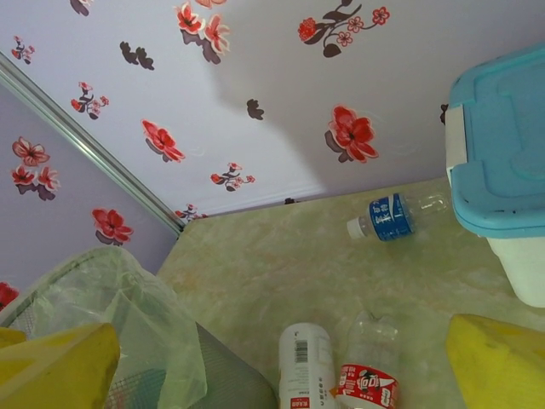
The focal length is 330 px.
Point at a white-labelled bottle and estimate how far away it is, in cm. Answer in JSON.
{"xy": [306, 367], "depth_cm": 37.6}
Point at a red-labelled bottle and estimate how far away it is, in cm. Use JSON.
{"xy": [368, 375], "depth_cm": 33.8}
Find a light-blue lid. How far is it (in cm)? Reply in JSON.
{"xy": [502, 170], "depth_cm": 26.8}
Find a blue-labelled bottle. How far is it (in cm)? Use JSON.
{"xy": [392, 217], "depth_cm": 46.7}
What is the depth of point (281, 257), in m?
0.625
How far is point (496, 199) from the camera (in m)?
0.251
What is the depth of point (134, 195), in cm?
89.9
